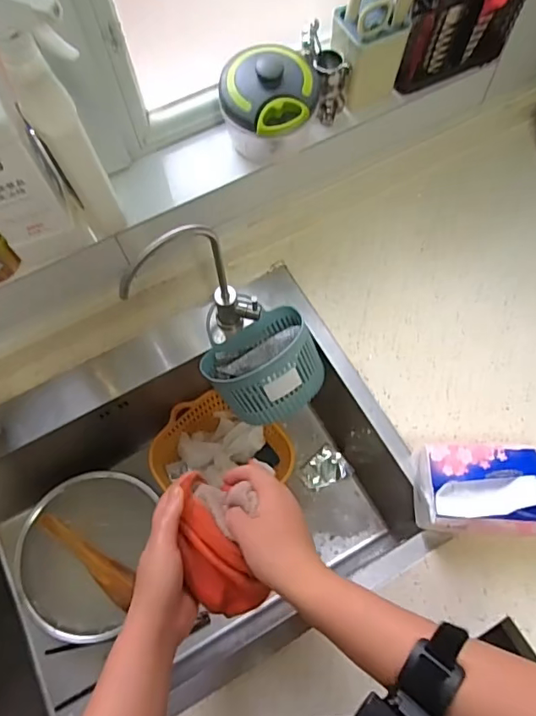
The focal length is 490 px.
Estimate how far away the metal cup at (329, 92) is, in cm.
64.3
